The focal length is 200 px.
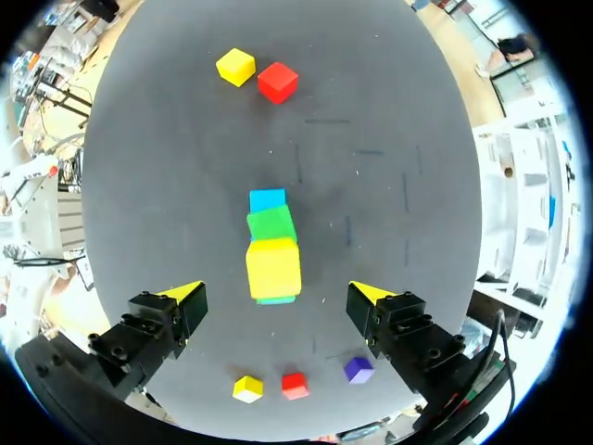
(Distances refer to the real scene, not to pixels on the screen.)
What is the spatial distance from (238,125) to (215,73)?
0.08 m

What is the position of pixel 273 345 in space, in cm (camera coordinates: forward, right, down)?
(20.6, -1.3, 16.2)

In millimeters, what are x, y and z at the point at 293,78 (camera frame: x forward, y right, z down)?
(158, 9, -135)

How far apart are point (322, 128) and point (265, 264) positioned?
0.16 meters

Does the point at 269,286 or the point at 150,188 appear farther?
the point at 150,188

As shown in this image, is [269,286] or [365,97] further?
[365,97]

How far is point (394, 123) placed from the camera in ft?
0.64

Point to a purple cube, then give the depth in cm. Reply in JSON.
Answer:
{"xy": [359, 370], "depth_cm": 19.1}

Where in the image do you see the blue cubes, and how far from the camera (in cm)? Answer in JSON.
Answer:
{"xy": [267, 198], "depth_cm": 16.6}

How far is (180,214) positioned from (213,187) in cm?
4.8

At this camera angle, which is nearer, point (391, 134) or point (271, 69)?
point (271, 69)

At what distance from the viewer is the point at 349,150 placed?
195 millimetres

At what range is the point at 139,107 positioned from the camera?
176mm

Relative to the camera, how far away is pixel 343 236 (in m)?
0.20

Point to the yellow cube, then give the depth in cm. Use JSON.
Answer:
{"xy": [273, 267], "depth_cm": 10.9}

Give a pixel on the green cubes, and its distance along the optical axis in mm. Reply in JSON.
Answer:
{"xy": [271, 223], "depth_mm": 138}

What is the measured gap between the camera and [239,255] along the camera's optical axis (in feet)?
0.65

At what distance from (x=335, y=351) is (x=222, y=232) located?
0.21 m

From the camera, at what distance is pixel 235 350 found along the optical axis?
0.673 feet

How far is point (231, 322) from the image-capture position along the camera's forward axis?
0.20 metres

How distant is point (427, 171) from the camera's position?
0.659ft
